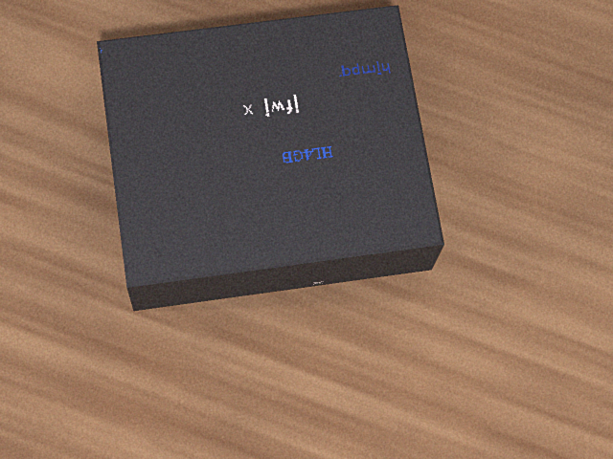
what is distance between the point at 128,254 and the box at 267,157
Roughly 4.6 cm.
How far is the point at 469,362 from me, looking through this camera?
Roughly 39.5 cm.
From the camera, how far is the point at 171,161?
Roughly 38.0 cm.
